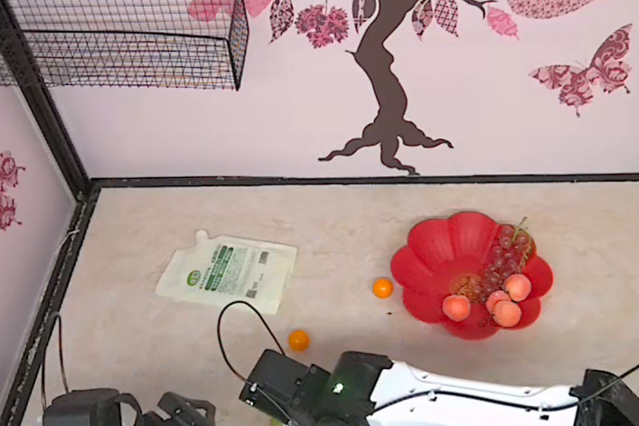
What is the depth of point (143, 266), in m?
1.119
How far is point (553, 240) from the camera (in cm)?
115.2
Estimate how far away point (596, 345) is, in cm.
102.5
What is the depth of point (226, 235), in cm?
113.8
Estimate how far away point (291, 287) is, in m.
1.089
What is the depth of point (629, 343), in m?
1.032
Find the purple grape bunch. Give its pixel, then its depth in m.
(513, 246), 1.058 m
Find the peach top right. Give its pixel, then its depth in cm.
(518, 287), 103.1 cm
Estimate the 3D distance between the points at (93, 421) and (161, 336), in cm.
49.0
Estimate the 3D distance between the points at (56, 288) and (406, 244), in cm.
61.5
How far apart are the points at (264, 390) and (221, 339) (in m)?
0.067
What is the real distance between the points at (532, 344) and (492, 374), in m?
0.083
